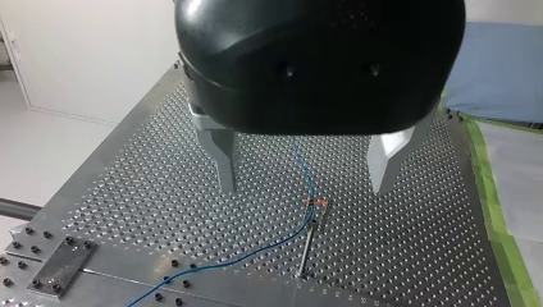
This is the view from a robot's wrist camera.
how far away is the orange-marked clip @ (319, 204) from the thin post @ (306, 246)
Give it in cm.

around 15.2 cm

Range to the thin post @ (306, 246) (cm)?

around 60.1 cm

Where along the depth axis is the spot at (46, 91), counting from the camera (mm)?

around 1910 mm

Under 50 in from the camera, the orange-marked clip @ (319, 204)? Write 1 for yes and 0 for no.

1

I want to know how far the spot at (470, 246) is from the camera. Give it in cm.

around 70.4 cm

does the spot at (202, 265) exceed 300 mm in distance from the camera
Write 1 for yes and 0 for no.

1

